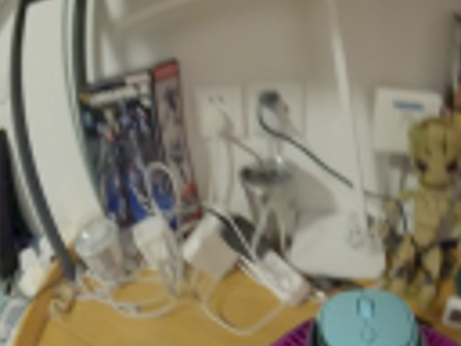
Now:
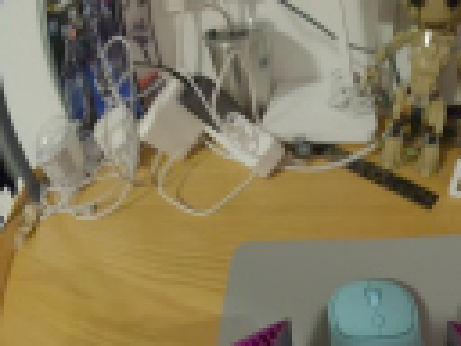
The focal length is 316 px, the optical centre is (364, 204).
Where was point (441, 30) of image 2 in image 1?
[441, 189]
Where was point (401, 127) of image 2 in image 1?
[405, 270]
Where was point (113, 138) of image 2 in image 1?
[155, 249]
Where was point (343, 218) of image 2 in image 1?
hidden
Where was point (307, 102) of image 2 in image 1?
[327, 237]
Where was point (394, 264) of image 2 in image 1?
out of view
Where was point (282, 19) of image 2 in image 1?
[306, 160]
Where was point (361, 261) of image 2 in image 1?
out of view
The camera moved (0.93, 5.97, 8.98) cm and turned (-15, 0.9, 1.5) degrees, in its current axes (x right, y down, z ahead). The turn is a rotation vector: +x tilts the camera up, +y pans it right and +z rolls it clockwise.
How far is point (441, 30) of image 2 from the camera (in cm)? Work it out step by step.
Same point in image 1: (441, 189)
Lens distortion: too large to triangulate
Depth: about 29.1 cm
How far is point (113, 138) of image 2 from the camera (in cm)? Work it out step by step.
Same point in image 1: (155, 249)
Lens distortion: too large to triangulate
Depth: about 31.5 cm
